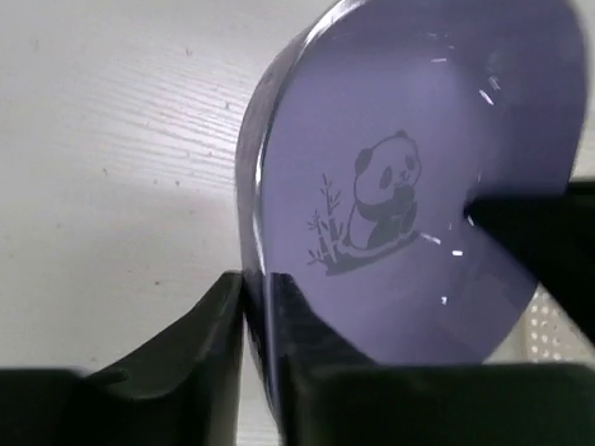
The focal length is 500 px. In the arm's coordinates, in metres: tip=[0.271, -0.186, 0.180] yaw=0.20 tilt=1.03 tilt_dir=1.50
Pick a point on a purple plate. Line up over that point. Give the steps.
Purple plate: pixel (432, 93)
Going straight down, the gripper lands at: (257, 281)
Error right in the picture ≈ 0.066 m
Error up in the picture ≈ 0.066 m
Picture right, in the arm's axes = (cos(yaw), sin(yaw)) = (cos(0.20), sin(0.20)) = (0.980, 0.199)
Picture up, in the arm's axes = (-sin(yaw), cos(yaw)) = (-0.199, 0.980)
Move = error right · picture right + error up · picture up = 0.066 · (0.980, 0.199) + 0.066 · (-0.199, 0.980) = (0.052, 0.078) m
Target = tip + move = (0.271, -0.186) + (0.052, 0.078) = (0.323, -0.108) m
Length of the move = √(0.052² + 0.078²) = 0.094 m
Lined up to begin with (within 0.02 m)? 0.094 ≥ 0.02, so no
